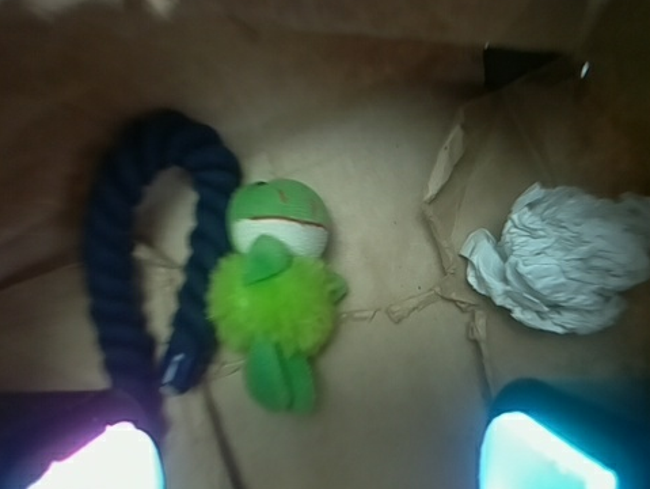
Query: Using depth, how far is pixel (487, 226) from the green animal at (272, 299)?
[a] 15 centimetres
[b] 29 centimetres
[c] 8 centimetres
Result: c
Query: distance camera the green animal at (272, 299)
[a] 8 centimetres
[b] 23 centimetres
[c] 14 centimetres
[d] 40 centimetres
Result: c
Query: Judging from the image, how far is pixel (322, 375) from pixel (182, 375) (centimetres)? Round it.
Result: 5 centimetres
